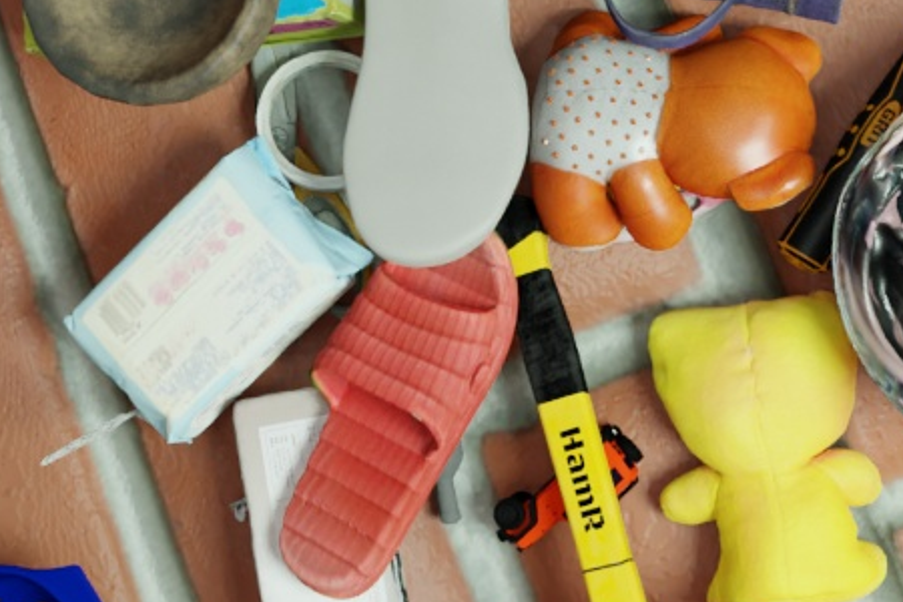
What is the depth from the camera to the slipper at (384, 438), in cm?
111.0
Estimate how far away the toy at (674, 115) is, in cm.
112.1
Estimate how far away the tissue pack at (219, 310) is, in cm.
117.0
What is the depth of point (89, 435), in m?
1.128
